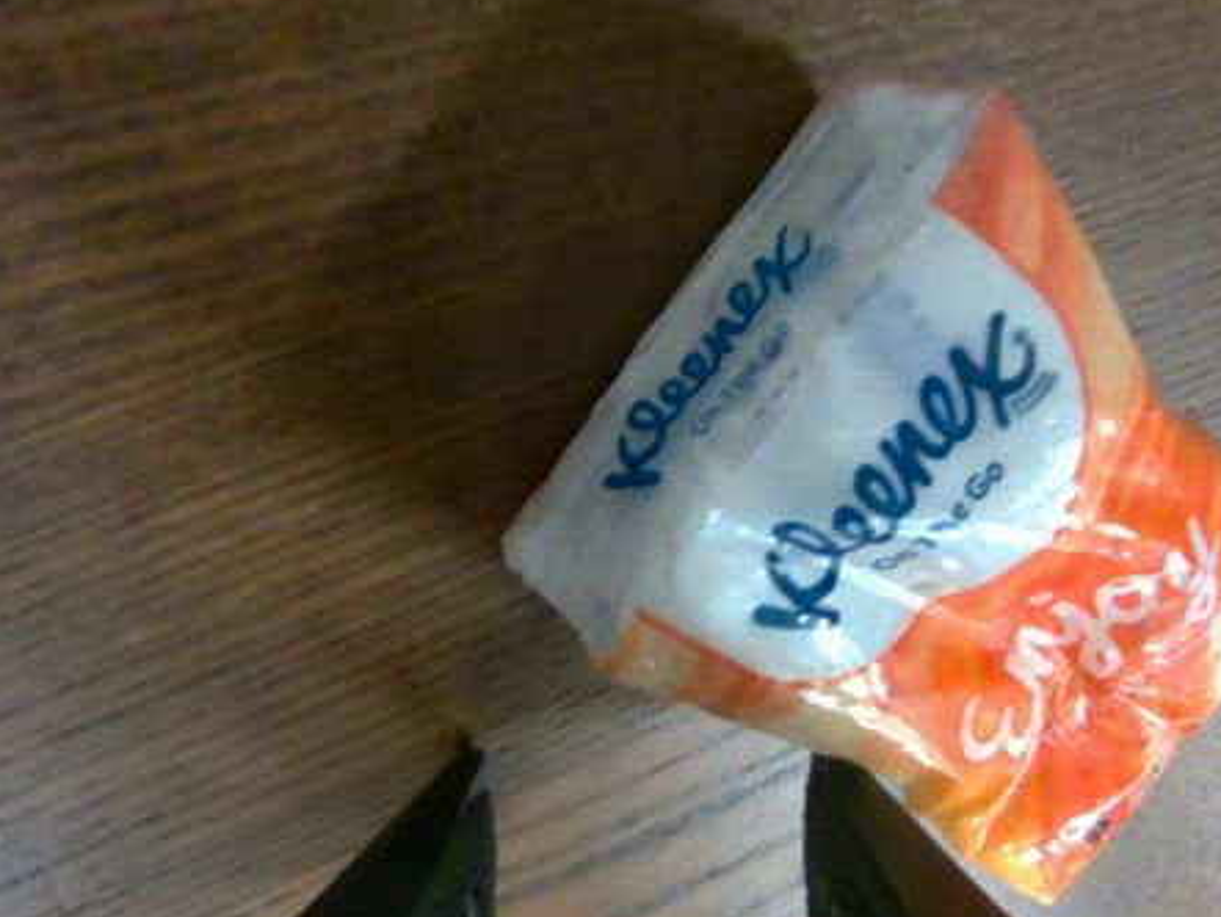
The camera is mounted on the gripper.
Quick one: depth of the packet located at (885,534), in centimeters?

6.9 cm

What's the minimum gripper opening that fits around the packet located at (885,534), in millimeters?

46 mm

